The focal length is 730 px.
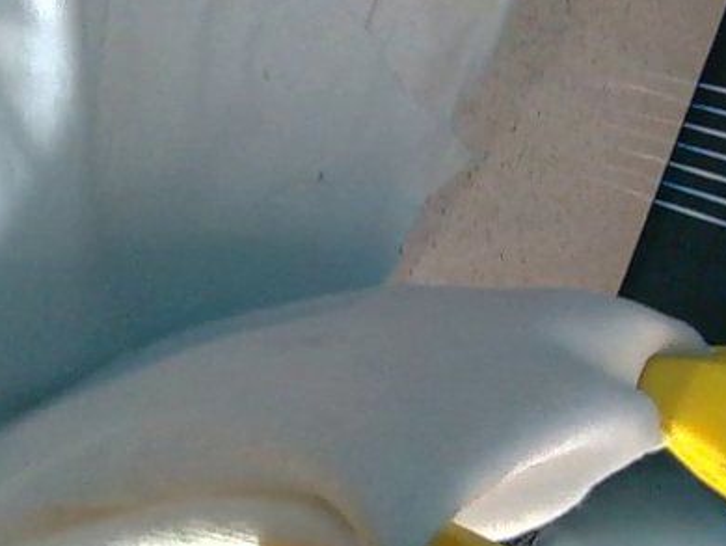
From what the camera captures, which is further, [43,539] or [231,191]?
[231,191]

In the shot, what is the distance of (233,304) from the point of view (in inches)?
10.54

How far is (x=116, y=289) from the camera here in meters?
0.226

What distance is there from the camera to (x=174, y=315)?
0.247 meters

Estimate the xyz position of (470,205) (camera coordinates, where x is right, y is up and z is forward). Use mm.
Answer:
(57, 35, 385)

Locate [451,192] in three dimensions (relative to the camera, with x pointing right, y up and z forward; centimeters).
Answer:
(4.5, 4.0, 36.6)

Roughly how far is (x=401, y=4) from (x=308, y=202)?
85 millimetres

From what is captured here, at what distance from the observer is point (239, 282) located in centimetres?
26.6

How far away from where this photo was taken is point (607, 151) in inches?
20.24

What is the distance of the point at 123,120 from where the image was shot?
8.17 inches

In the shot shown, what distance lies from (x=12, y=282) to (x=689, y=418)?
0.203 meters

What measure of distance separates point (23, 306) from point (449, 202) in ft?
0.720

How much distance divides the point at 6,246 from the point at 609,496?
2.236 ft

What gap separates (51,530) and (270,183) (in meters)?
0.142

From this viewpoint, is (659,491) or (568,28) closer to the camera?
(568,28)

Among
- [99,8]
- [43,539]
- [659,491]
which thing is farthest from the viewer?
[659,491]

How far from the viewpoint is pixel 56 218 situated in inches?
7.97

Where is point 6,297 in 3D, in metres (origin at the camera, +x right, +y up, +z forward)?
(-0.097, -0.007, 0.199)

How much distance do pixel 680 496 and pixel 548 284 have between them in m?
0.315

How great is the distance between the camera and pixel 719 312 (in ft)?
2.140

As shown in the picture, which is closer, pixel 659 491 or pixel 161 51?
pixel 161 51

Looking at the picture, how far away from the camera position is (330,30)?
0.848 ft

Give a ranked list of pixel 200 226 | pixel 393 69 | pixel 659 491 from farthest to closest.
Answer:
pixel 659 491 → pixel 393 69 → pixel 200 226
